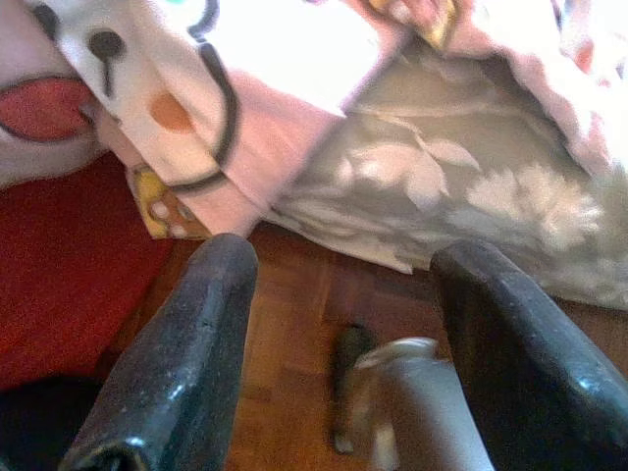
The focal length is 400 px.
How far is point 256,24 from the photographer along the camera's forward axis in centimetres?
24.5

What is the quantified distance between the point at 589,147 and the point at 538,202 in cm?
4.9

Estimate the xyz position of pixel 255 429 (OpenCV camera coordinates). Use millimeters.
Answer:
(-106, 335, 687)

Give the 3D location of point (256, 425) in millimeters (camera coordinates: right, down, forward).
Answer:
(-105, 328, 688)

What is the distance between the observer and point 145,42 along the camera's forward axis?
0.766 feet

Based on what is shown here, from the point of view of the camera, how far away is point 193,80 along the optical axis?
0.244 m

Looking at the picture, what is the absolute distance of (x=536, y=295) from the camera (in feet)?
0.228

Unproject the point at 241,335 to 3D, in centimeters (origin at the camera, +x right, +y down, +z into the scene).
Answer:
(-1.6, 2.0, 8.2)

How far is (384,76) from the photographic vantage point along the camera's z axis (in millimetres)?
273

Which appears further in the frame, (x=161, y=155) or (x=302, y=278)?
(x=302, y=278)

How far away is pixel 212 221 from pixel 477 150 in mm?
204

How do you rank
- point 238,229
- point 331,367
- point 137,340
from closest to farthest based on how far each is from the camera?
point 137,340, point 238,229, point 331,367

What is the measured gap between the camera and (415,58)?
0.872 feet

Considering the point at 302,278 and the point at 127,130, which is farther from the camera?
the point at 302,278

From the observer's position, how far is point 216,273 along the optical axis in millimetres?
76

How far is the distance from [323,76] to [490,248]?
200mm

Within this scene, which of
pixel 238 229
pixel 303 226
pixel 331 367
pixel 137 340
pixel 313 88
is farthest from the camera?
pixel 331 367

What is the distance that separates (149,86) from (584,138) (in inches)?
11.23

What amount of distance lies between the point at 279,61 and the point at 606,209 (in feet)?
0.849

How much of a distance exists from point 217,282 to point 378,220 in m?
0.302

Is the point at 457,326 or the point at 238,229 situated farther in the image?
the point at 238,229

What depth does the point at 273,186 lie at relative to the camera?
0.946 feet

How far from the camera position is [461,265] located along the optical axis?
87 mm
